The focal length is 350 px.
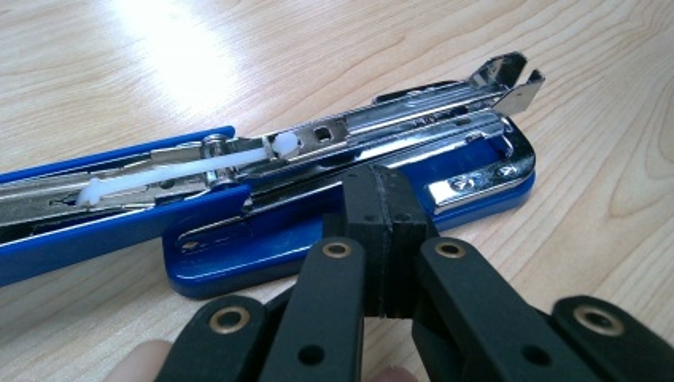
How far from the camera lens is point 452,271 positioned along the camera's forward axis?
62 mm

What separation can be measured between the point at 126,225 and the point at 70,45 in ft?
0.49

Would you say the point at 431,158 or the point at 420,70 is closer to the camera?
the point at 431,158

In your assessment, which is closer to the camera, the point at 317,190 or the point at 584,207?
the point at 317,190

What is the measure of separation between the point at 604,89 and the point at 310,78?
0.14 meters

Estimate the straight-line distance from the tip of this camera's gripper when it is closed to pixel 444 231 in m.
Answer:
0.03

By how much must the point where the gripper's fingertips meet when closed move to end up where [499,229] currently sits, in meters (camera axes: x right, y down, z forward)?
(0.048, 0.007, 0.010)

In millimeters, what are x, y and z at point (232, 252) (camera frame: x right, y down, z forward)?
(-31, 19, 104)

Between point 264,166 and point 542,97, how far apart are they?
0.462 feet

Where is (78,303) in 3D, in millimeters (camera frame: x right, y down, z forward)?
(-79, 35, 105)

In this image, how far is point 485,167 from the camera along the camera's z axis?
0.391 ft

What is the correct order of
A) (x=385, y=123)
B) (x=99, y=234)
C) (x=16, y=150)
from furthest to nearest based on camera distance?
(x=16, y=150) → (x=385, y=123) → (x=99, y=234)

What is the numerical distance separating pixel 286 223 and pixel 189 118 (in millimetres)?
75

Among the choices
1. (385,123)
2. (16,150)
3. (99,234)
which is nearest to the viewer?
(99,234)

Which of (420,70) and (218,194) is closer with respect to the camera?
(218,194)

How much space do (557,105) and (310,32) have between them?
129 mm

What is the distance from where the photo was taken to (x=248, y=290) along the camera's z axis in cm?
10.8

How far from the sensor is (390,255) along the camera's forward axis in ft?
0.24

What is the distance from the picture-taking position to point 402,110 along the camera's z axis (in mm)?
112

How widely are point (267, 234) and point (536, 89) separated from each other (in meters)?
0.10

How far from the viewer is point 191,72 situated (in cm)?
16.7

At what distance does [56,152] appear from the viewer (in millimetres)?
137

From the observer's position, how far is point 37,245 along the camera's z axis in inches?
3.19

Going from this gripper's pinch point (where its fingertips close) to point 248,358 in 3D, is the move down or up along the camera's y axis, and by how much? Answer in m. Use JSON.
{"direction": "down", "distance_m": 0.018}

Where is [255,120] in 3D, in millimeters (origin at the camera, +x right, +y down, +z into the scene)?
(-35, -30, 149)

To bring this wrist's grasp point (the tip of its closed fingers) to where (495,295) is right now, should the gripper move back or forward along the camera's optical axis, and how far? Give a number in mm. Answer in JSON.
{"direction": "back", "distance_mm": 57}

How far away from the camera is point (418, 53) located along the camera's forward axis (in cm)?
18.0
